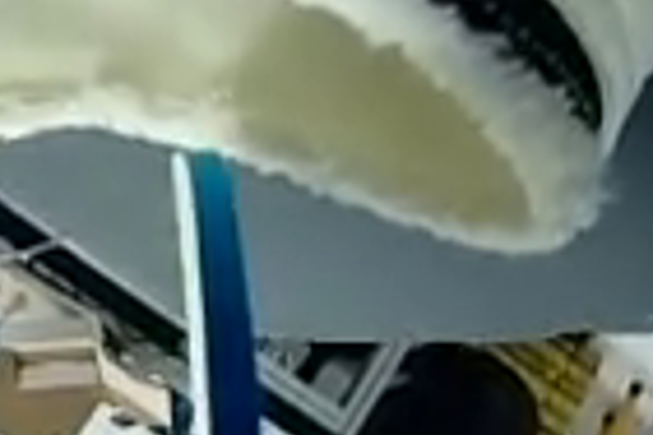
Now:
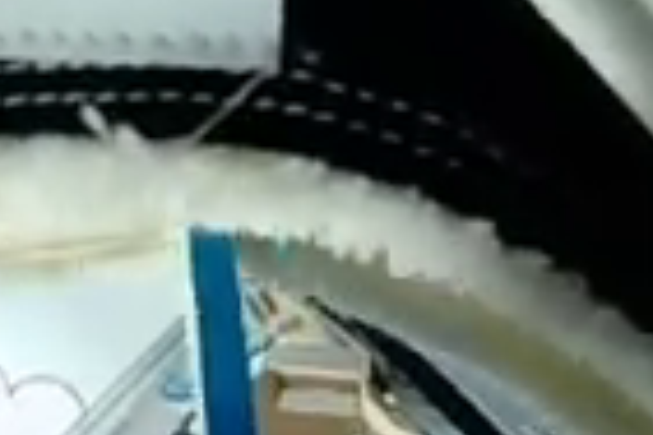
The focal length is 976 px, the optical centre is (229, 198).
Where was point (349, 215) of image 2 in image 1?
out of view
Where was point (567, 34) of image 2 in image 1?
out of view
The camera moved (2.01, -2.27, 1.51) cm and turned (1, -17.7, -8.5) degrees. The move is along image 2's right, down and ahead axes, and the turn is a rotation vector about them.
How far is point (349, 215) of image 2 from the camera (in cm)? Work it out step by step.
In image 1: out of view, so can't triangulate
Depth ≈ 7.4 cm
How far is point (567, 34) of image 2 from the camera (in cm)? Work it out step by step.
In image 1: out of view, so can't triangulate
Depth ≈ 7.1 cm
